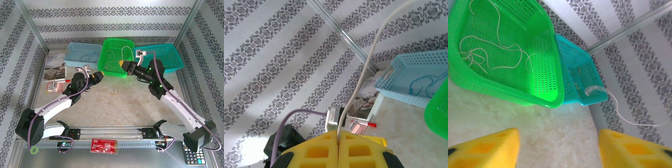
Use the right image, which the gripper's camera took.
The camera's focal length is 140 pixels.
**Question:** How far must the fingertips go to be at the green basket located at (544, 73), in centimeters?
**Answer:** Around 32.1 centimeters to the green basket located at (544, 73).

